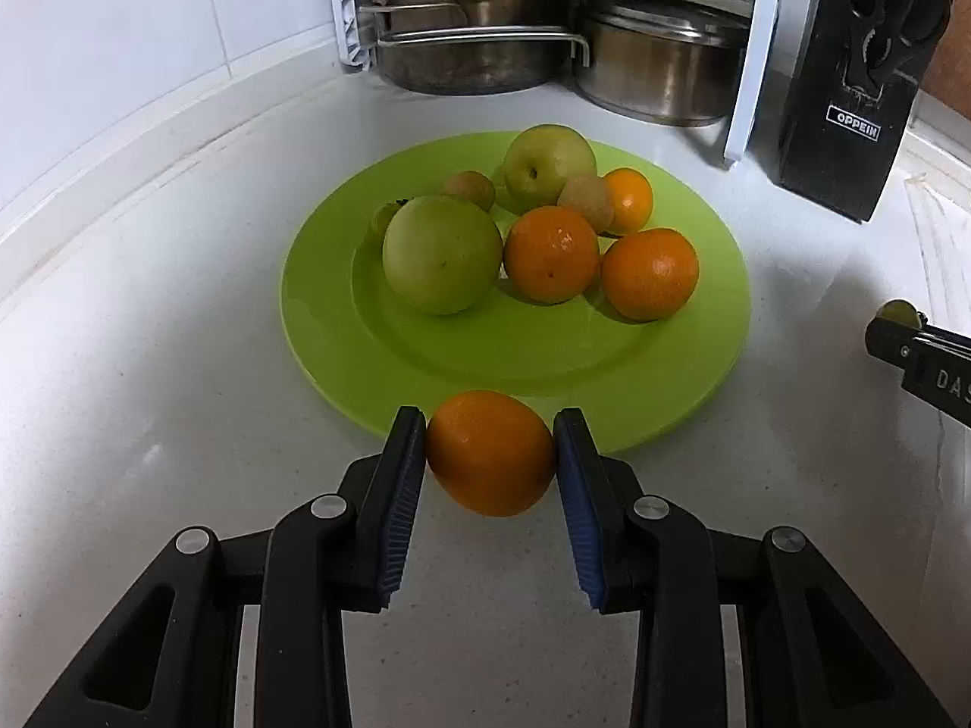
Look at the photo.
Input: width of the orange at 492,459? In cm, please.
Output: That'd be about 3.4 cm.
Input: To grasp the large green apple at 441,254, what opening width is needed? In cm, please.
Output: About 4.7 cm across.
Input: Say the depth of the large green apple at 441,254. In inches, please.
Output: Its depth is about 6.9 in.
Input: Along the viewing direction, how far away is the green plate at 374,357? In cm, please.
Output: Depth: 17.8 cm.
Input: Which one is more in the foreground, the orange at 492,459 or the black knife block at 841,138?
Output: The orange is closer.
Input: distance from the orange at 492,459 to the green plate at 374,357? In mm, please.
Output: 86 mm or so.
